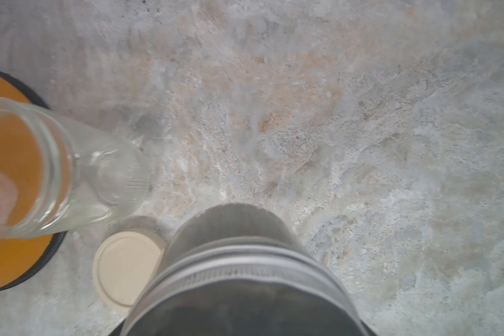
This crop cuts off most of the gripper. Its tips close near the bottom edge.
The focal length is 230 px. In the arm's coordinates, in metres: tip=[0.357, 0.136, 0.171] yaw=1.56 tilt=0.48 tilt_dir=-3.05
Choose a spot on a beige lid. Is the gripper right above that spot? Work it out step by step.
Beige lid: at (127, 258)
Where the gripper would land: (256, 250)
Error right in the picture ≈ -0.134 m
Error up in the picture ≈ -0.006 m
Picture right, in the arm's axes = (cos(yaw), sin(yaw)) = (cos(1.56), sin(1.56)) = (0.011, 1.000)
Picture up, in the arm's axes = (-sin(yaw), cos(yaw)) = (-1.000, 0.011)
Move = error right × picture right + error up × picture up = -0.134 × (0.011, 1.000) + (-0.006) × (-1.000, 0.011) = (0.005, -0.134) m
New position = tip + move = (0.357, 0.136) + (0.005, -0.134) = (0.362, 0.002) m
Length of the move = √(0.005² + (-0.134)²) = 0.134 m
Lined up (within 0.02 m)? 0.134 ≥ 0.02, so no
